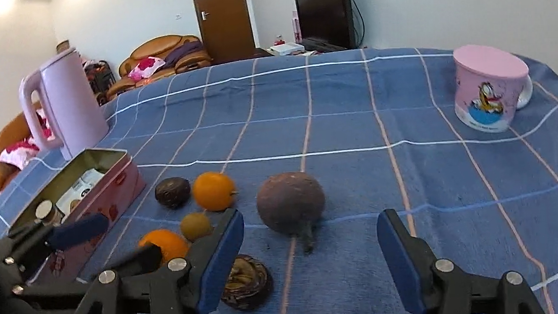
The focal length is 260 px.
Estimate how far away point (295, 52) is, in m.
2.016
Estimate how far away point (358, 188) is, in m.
0.217
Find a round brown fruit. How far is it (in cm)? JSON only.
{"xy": [290, 200], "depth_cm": 16.9}
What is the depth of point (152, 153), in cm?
32.9
